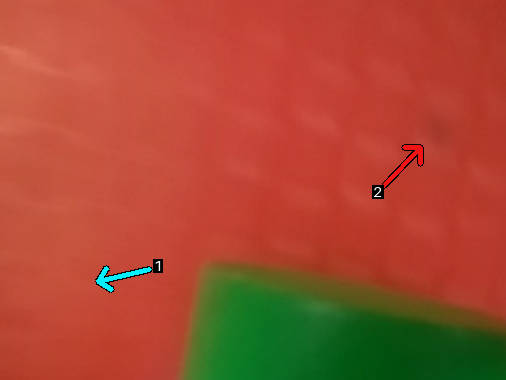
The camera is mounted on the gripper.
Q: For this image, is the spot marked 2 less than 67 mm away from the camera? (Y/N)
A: N.
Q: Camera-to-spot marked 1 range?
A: 84 mm.
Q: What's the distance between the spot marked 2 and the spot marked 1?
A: 50 mm.
